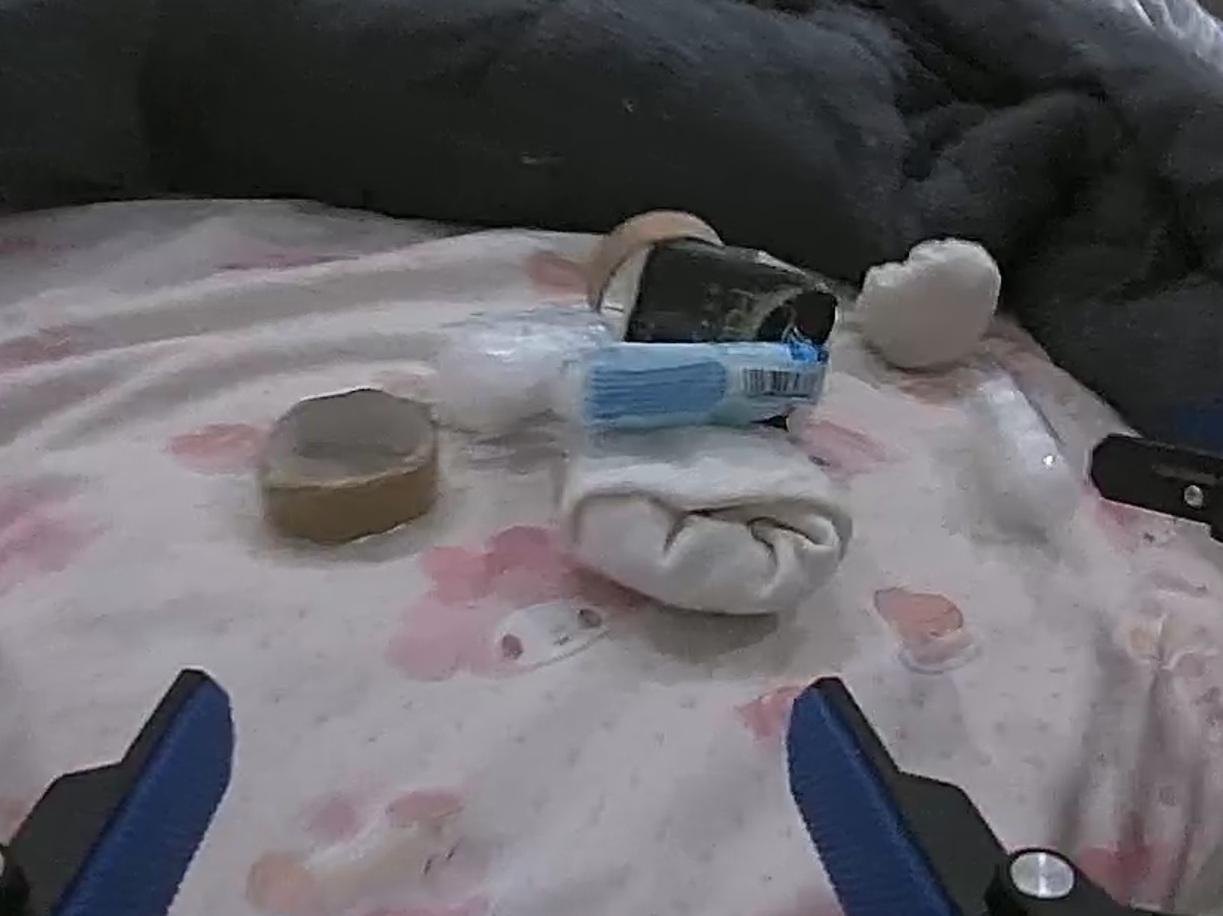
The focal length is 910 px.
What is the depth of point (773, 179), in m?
0.40
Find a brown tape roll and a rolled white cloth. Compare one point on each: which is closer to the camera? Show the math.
Brown tape roll: pixel (351, 460), depth: about 24.7 cm
Rolled white cloth: pixel (707, 531), depth: about 22.3 cm
Compare the depths: 22.3 < 24.7
Answer: rolled white cloth
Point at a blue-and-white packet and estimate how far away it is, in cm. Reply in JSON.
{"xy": [707, 384], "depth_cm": 23.6}
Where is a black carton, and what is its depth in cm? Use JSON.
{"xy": [729, 305], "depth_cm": 30.8}
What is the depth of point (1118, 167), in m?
0.38
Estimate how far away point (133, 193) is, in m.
0.39
